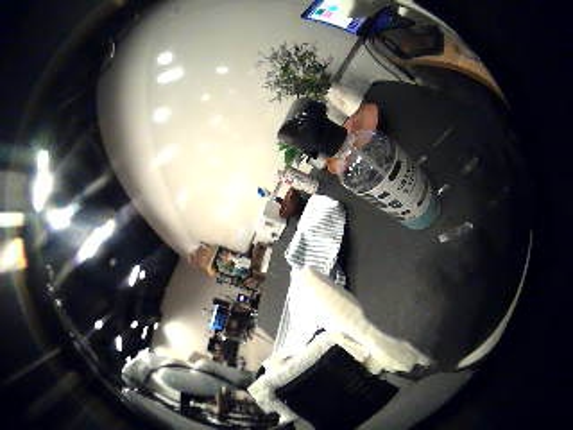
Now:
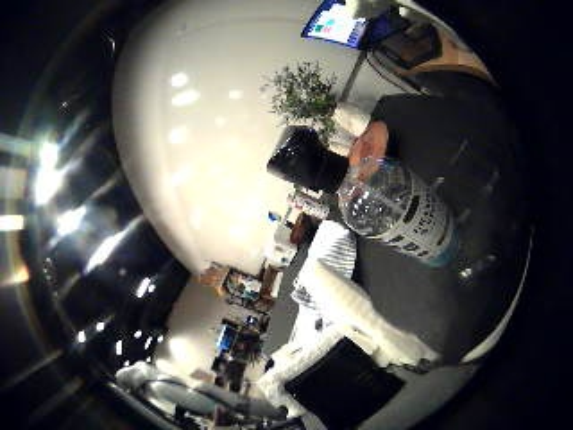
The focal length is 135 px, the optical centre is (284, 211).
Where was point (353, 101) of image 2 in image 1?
[347, 82]
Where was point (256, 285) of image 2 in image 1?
[246, 262]
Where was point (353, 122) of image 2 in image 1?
[346, 102]
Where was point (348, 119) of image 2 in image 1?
[341, 98]
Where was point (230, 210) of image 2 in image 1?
[217, 188]
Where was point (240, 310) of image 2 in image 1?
[231, 289]
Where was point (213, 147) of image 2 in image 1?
[200, 124]
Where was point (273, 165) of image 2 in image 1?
[285, 130]
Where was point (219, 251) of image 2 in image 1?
[207, 231]
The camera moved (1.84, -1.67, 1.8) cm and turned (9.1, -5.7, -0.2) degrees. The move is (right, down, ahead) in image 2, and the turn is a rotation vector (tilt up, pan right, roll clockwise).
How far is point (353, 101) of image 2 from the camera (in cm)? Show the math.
Same point in image 1: (347, 82)
Lens distortion: too large to triangulate
Estimated depth ≈ 48.5 cm
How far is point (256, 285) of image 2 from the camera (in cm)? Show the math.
Same point in image 1: (246, 262)
Lens distortion: too large to triangulate
Estimated depth ≈ 145.1 cm
